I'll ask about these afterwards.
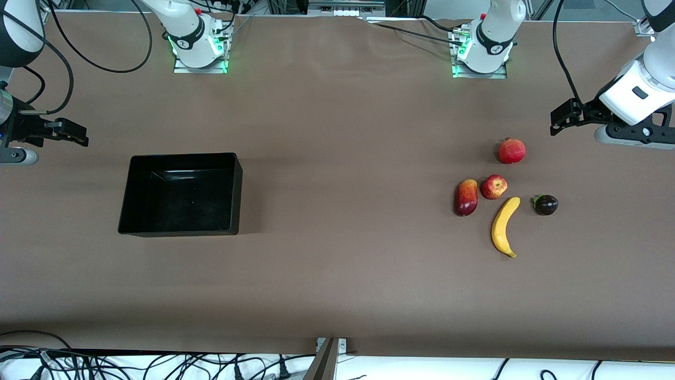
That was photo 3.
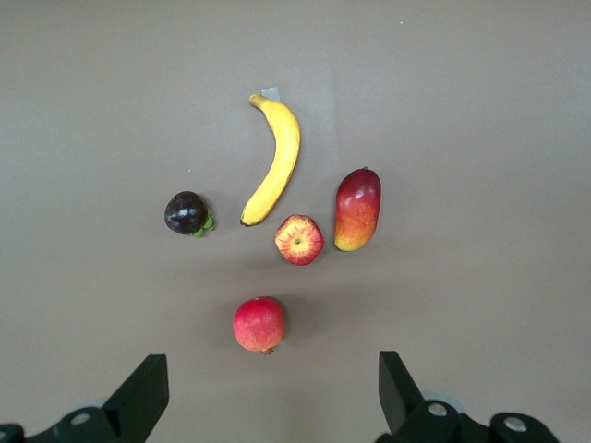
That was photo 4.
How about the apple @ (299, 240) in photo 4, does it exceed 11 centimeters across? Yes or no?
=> no
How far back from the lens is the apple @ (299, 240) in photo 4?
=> It's 49.7 centimeters away.
